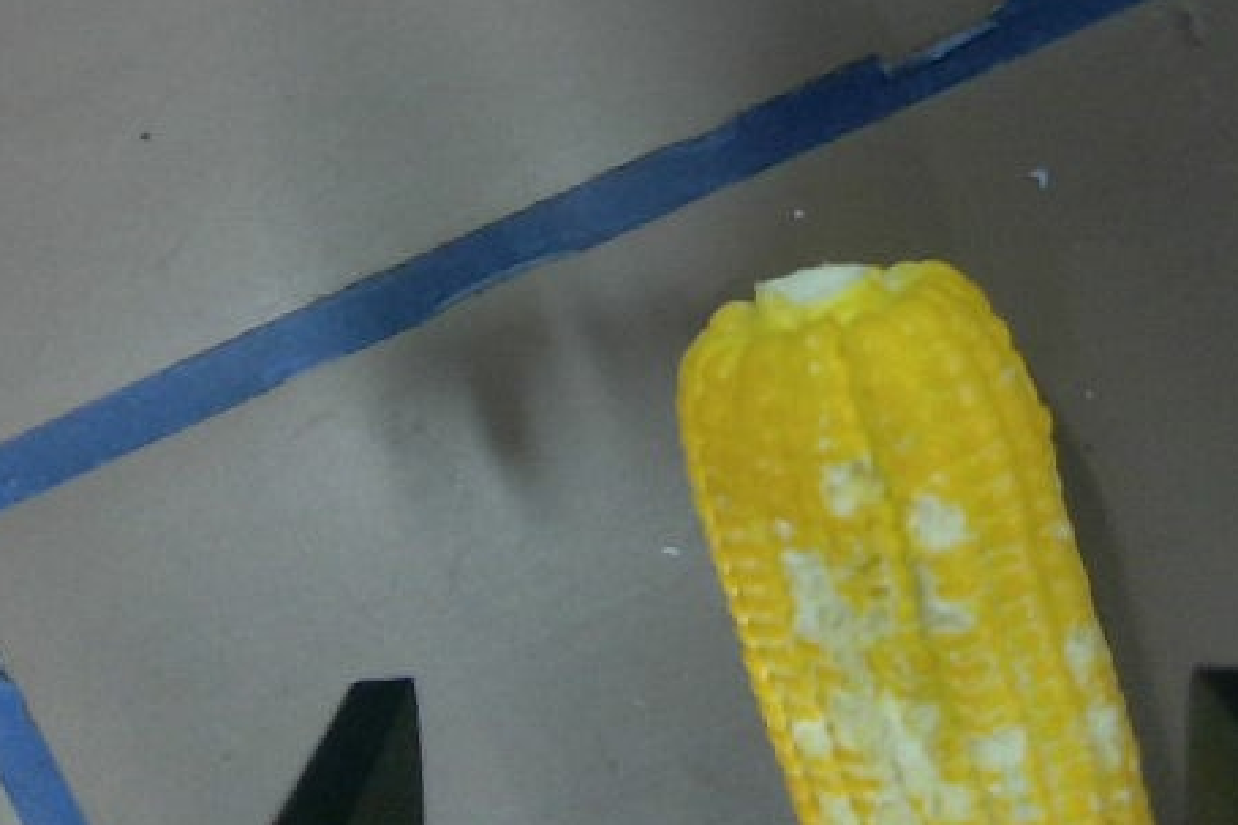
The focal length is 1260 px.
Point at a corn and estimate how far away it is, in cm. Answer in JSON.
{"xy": [866, 426], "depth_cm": 15.8}
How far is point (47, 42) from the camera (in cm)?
19.6
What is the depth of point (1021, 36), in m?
0.199
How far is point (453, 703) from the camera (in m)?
0.211
